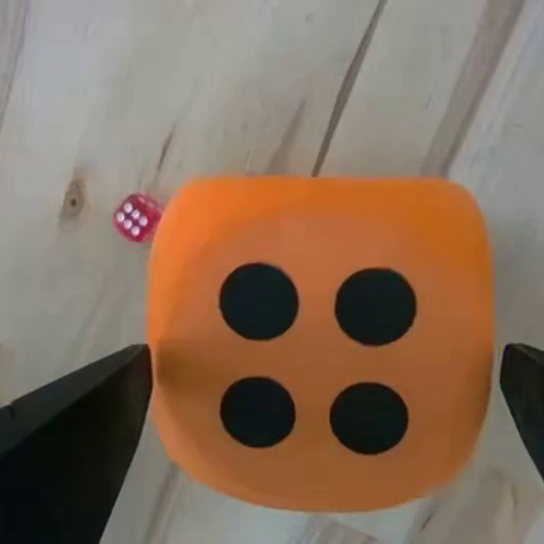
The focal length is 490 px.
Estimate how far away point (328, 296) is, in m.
0.108
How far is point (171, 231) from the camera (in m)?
0.113
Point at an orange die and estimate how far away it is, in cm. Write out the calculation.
Pixel: (318, 348)
Endpoints: (321, 179), (321, 511)
Size in the image = 511 − 179 = 332 px
Physical size ≈ 7.9 cm
Depth = focal length × physical size / size in the image = 490 × 7.9 / 332 = 11.7 cm
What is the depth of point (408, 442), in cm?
11.1
